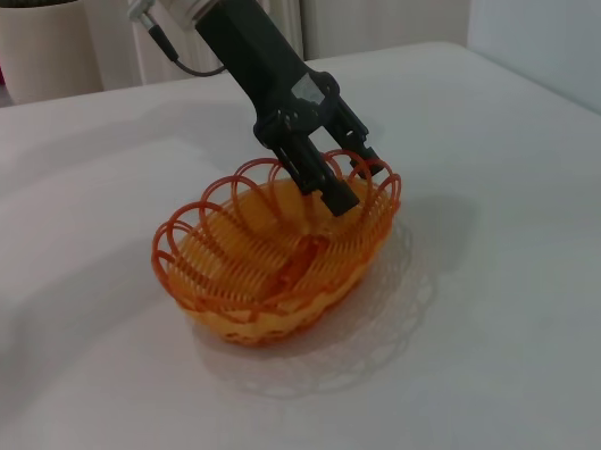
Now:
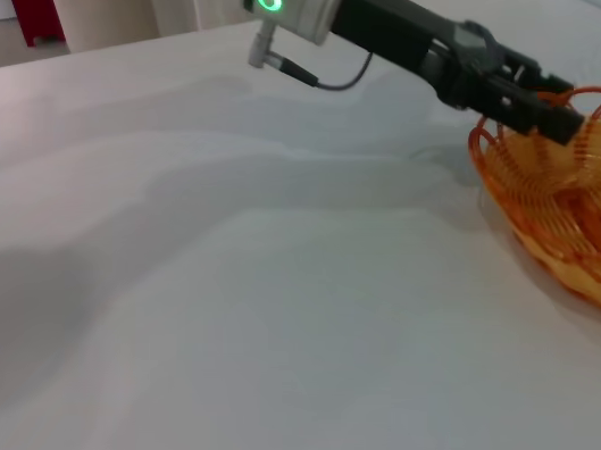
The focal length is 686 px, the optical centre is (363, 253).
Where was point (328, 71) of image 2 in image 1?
hidden
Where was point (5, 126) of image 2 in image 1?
out of view
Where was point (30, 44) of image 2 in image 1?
out of view
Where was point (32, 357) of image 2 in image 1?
out of view
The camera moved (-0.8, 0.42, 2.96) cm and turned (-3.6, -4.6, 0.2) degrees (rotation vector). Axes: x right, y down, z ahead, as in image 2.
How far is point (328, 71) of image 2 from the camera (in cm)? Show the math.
In image 1: hidden, so can't triangulate
Depth ≈ 58.1 cm
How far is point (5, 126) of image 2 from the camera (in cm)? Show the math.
In image 1: out of view, so can't triangulate
Depth ≈ 52.1 cm
